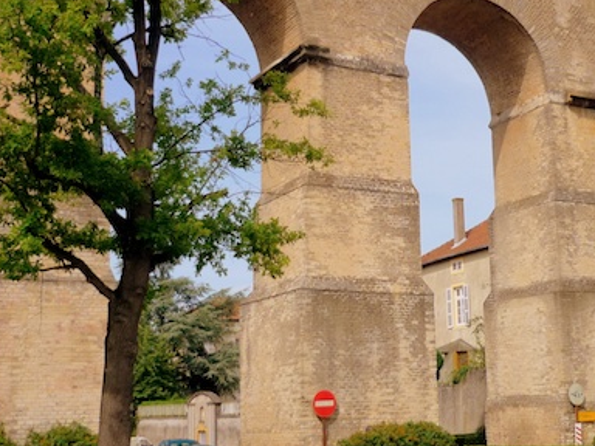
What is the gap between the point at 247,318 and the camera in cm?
2019

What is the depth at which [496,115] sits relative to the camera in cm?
2339

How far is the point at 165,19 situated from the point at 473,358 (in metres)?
33.7

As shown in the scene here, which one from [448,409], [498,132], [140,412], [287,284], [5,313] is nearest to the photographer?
[5,313]

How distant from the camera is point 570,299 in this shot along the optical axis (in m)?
20.8

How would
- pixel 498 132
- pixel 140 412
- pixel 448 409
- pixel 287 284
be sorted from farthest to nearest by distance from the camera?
pixel 140 412 > pixel 448 409 > pixel 498 132 > pixel 287 284

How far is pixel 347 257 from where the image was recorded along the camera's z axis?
1869 cm

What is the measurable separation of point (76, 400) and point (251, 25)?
949 cm

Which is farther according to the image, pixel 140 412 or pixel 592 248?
pixel 140 412

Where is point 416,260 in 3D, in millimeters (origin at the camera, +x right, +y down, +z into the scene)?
(2506, 804, 19198)

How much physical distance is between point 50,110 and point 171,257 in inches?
84.7

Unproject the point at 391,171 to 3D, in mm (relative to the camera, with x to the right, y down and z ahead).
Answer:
(2021, -1118, 19559)

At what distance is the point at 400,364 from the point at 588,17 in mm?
10561

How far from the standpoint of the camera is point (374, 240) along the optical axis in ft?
62.4

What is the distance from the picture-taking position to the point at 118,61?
11144 mm

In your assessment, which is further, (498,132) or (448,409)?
(448,409)

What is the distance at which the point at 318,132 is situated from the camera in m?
18.8

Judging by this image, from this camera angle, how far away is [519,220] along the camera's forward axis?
73.0 feet

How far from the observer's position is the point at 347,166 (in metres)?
19.1

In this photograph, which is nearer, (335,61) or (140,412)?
(335,61)

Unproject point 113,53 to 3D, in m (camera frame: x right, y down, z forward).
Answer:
(-2.19, -2.03, 11.06)

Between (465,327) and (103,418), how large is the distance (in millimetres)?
39809

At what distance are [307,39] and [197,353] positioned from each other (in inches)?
1255
